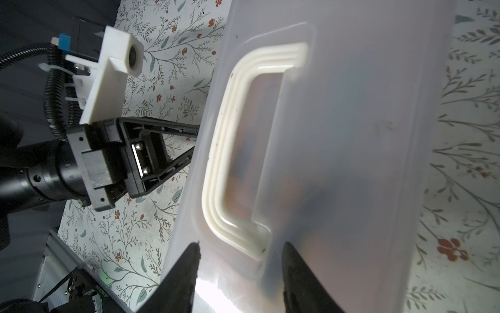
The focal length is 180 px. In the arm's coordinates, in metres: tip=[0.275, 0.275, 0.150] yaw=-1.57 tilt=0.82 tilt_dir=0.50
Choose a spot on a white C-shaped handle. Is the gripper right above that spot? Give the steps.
White C-shaped handle: pixel (216, 151)
Going straight down, the gripper lands at: (291, 221)
Gap right in the picture ≈ -0.024 m
Gap up in the picture ≈ 0.057 m
Picture right, in the arm's axes = (cos(yaw), sin(yaw)) = (cos(-1.57), sin(-1.57)) = (0.001, -1.000)
Picture up, in the arm's axes = (-sin(yaw), cos(yaw)) = (1.000, 0.001)
Move = gap right · picture right + gap up · picture up = -0.024 · (0.001, -1.000) + 0.057 · (1.000, 0.001) = (0.057, 0.024) m
New position = tip + move = (0.275, 0.275) + (0.057, 0.024) = (0.332, 0.299) m
Length of the move = √(0.057² + 0.024²) = 0.062 m
Lined up (within 0.02 m)? 0.062 ≥ 0.02, so no
